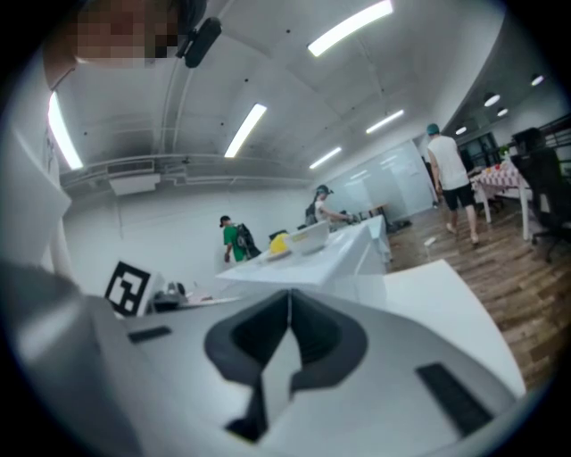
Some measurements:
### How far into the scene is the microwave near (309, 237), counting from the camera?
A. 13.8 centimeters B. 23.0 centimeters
B

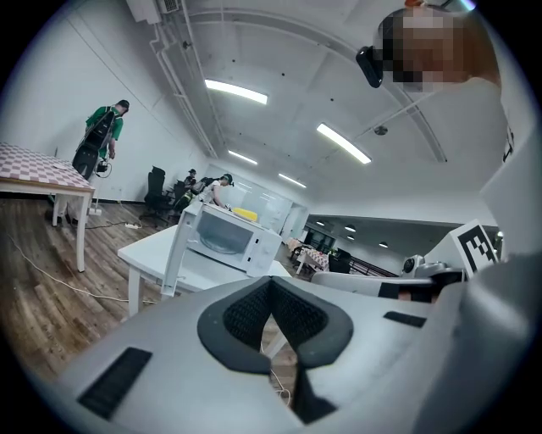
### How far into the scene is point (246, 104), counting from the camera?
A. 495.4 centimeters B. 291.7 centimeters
B

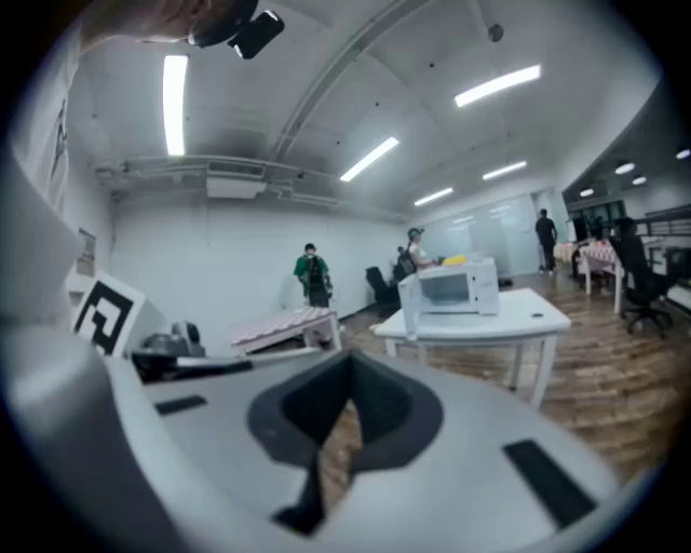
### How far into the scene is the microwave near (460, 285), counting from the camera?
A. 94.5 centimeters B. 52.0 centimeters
A

